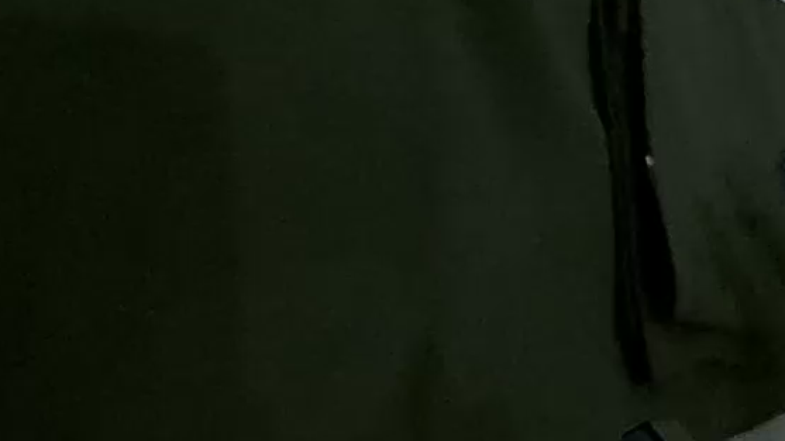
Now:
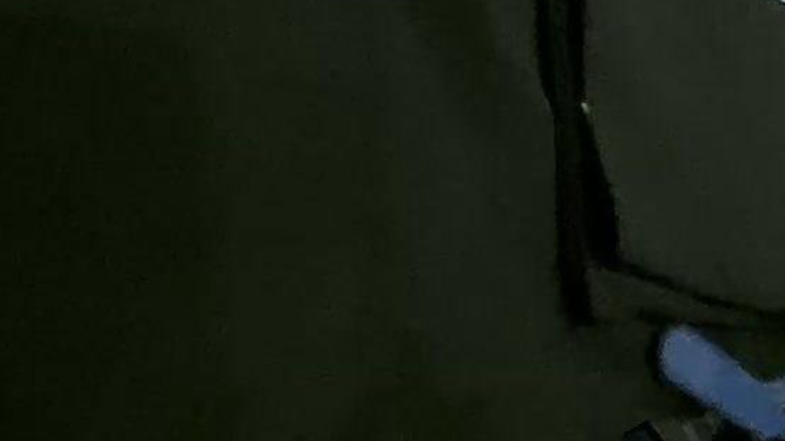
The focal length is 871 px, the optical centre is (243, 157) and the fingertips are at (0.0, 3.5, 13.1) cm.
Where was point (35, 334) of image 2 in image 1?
[77, 358]
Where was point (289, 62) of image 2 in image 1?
[345, 86]
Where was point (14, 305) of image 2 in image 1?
[56, 326]
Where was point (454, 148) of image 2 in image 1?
[510, 176]
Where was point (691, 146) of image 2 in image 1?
[739, 172]
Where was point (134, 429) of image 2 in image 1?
out of view
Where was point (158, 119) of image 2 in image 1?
[210, 140]
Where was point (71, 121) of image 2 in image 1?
[122, 142]
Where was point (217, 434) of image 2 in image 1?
out of view
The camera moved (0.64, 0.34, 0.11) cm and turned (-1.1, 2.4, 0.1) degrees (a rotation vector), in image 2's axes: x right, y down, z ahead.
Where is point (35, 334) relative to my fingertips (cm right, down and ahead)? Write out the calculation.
Same point in image 1: (77, 358)
Lens distortion: too large to triangulate
Depth by eye ≈ 13.5 cm
Right of the camera = (x - centre x) · depth / focal length = (35 - 243) · 13.5 / 871 = -3.2 cm
Down from the camera = (y - centre y) · depth / focal length = (334 - 157) · 13.5 / 871 = 2.7 cm
Offset = (right, down, depth) - fingertips = (-3.2, 2.7, 13.5) - (0.0, 3.5, 13.1) = (-3.2, -0.8, 0.4) cm
Between the fingers? maybe
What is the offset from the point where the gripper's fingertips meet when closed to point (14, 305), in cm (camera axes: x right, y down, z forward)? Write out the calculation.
Same point in image 1: (56, 326)
Lens distortion: too large to triangulate
Depth by eye ≈ 13.3 cm
Right of the camera = (x - centre x) · depth / focal length = (14 - 243) · 13.3 / 871 = -3.5 cm
Down from the camera = (y - centre y) · depth / focal length = (305 - 157) · 13.3 / 871 = 2.3 cm
Offset = (right, down, depth) - fingertips = (-3.5, 2.3, 13.3) - (0.0, 3.5, 13.1) = (-3.5, -1.2, 0.2) cm
Between the fingers? maybe
